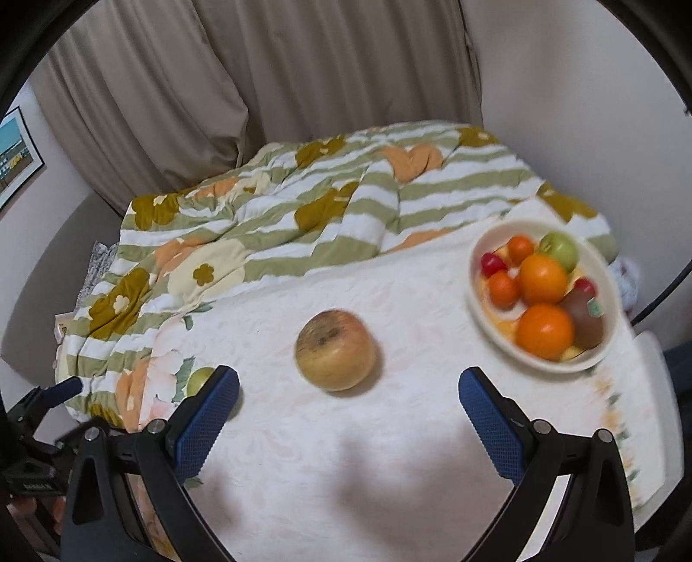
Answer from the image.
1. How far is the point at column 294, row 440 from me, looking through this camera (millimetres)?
225 millimetres.
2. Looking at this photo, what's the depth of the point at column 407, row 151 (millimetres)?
812 millimetres.
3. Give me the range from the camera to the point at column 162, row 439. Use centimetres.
5.7 centimetres.
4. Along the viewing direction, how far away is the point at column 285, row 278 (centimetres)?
59.4 centimetres.
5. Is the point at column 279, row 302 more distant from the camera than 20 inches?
No.
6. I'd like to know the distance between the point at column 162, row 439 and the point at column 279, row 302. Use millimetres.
277 millimetres.
